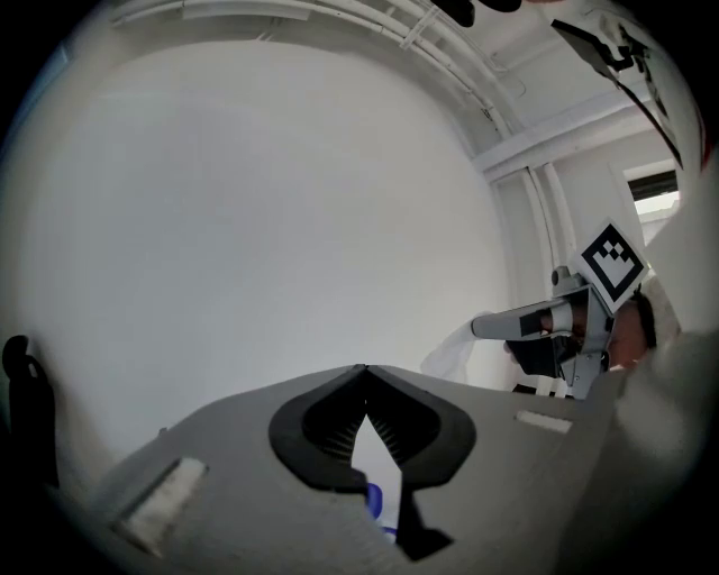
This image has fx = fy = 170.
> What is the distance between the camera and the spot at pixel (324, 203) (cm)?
approximately 45.9 centimetres
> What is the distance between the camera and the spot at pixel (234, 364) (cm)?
approximately 33.0 centimetres
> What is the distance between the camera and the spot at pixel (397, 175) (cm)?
approximately 59.8 centimetres
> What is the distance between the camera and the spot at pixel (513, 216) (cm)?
approximately 109.5 centimetres
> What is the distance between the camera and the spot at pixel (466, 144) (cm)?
approximately 100.6 centimetres
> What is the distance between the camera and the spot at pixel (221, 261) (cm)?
approximately 33.5 centimetres
